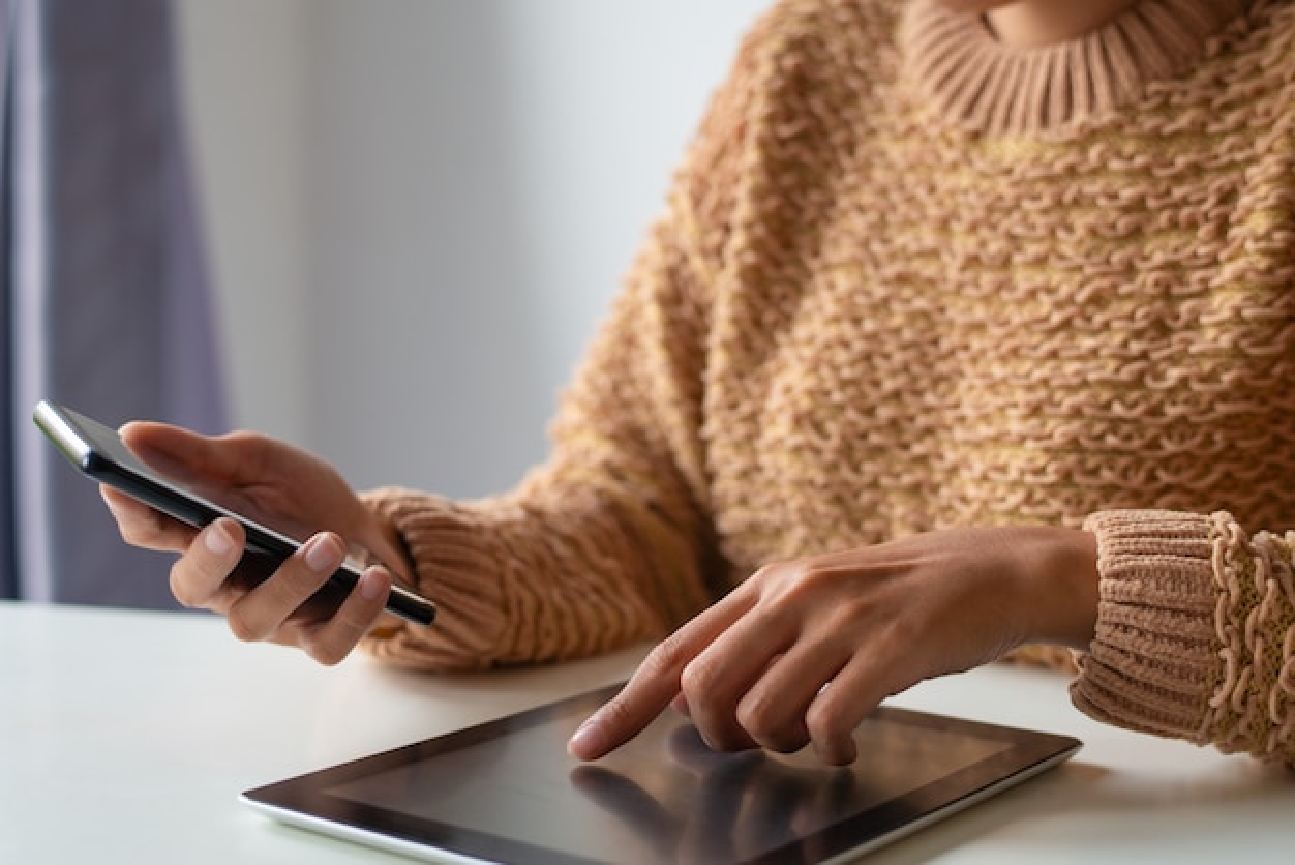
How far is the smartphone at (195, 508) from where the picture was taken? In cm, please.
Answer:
90.1
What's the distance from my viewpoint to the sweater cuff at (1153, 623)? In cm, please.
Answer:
89.3
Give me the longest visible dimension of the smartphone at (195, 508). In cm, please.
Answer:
15.3
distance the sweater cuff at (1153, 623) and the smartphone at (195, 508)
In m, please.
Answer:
0.335
